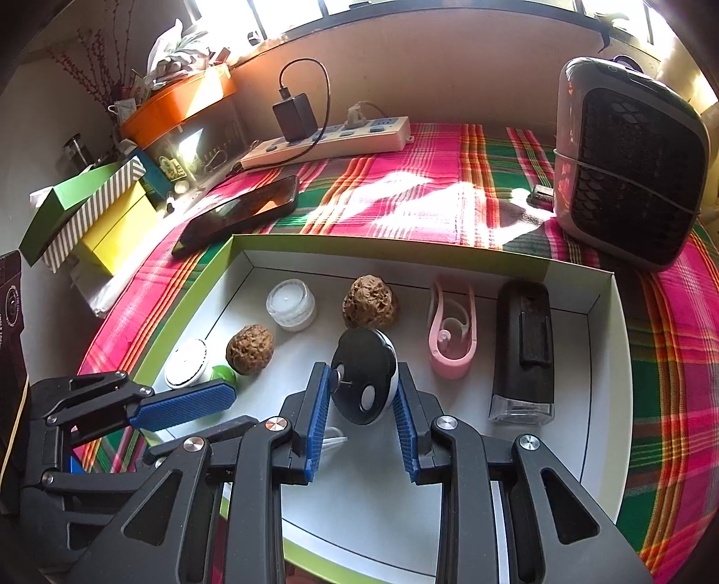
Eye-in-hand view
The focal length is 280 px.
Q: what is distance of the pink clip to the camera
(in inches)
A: 5 inches.
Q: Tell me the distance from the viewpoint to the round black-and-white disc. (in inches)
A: 4 inches.
